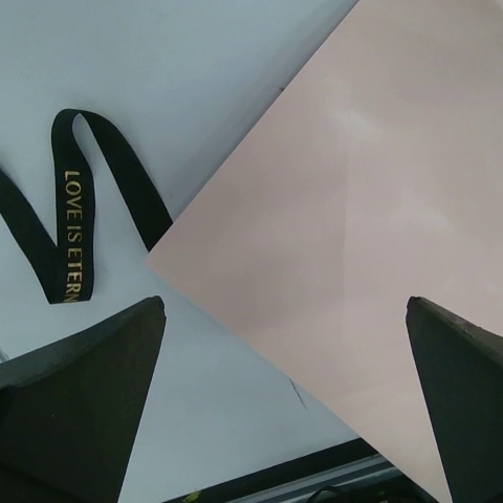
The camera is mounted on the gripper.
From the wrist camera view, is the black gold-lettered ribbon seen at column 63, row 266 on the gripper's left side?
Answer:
yes
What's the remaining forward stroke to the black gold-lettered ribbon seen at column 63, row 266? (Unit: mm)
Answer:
Roughly 94 mm.
